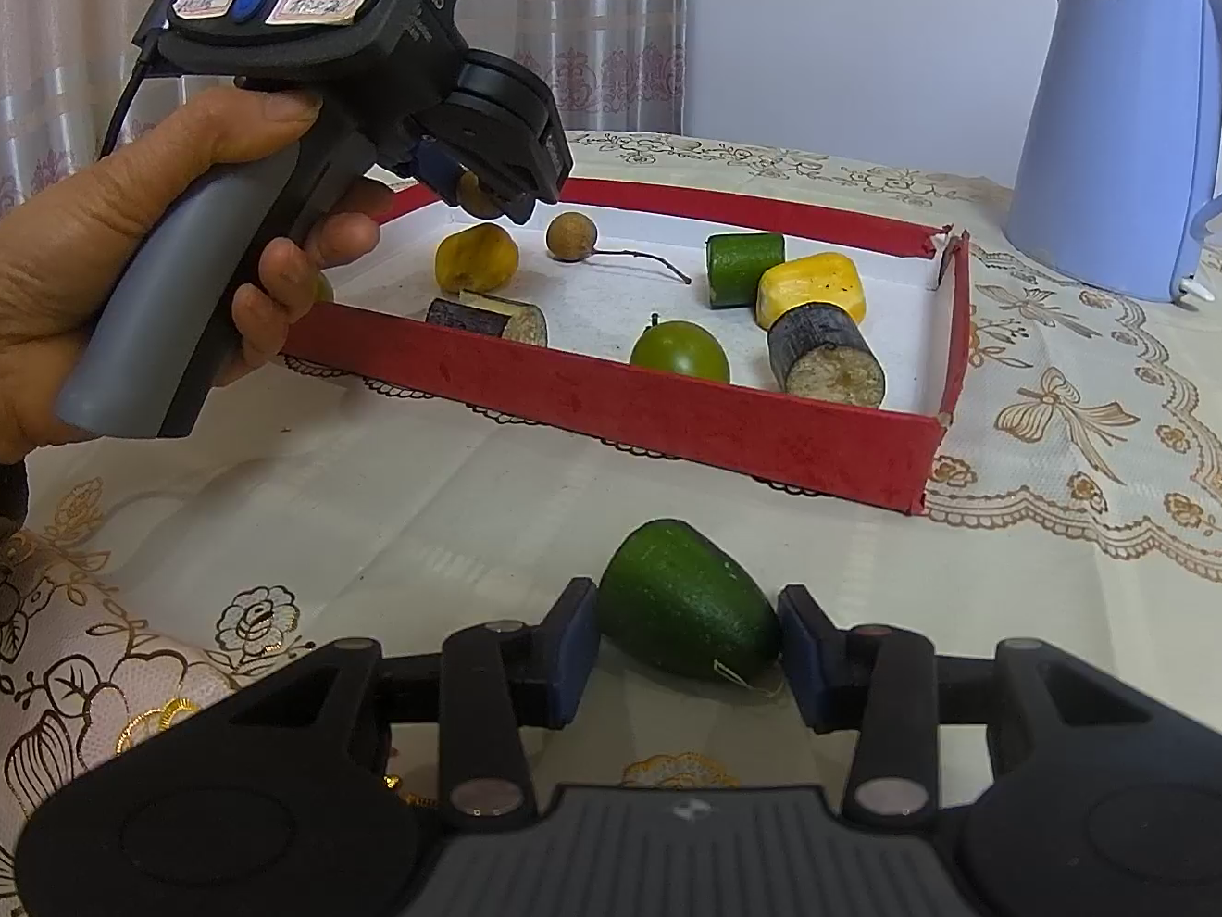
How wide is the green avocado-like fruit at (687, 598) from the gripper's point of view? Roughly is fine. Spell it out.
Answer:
thirty-eight millimetres
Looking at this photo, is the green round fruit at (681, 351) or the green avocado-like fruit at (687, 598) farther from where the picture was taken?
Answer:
the green round fruit
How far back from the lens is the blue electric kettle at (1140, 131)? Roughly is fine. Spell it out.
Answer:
three hundred forty-two millimetres
